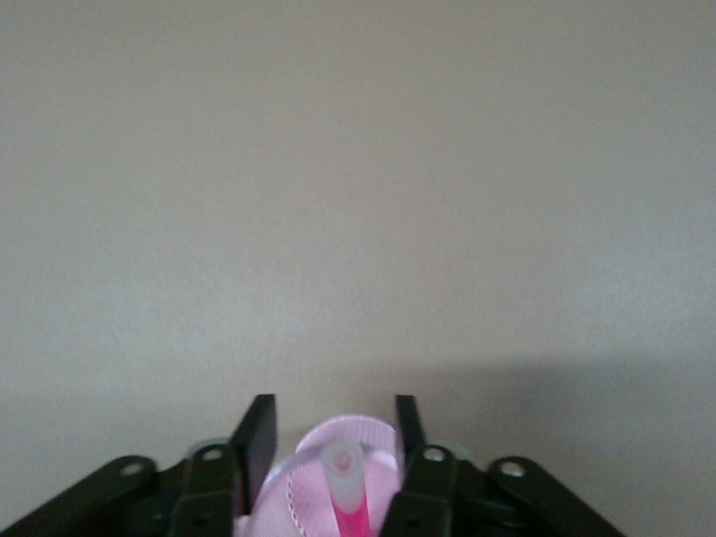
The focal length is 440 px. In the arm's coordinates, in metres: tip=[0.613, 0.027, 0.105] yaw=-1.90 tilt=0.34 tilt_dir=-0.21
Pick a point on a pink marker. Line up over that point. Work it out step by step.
Pink marker: at (349, 499)
Going straight down, the gripper lands at: (334, 437)
Offset right in the picture ≈ 0.006 m
Offset up in the picture ≈ -0.019 m
Picture right, in the arm's axes = (cos(yaw), sin(yaw)) = (cos(-1.90), sin(-1.90)) = (-0.323, -0.946)
Picture up, in the arm's axes = (-sin(yaw), cos(yaw)) = (0.946, -0.323)
Move = offset right × picture right + offset up × picture up = 0.006 × (-0.323, -0.946) + (-0.019) × (0.946, -0.323) = (-0.020, 0.000) m
Target = tip + move = (0.613, 0.027) + (-0.020, 0.000) = (0.593, 0.027) m
Distance to move = √((-0.020)² + 0.000²) = 0.02000 m
Lined up to begin with (within 0.02 m)? 0.02000 ≥ 0.02, so no
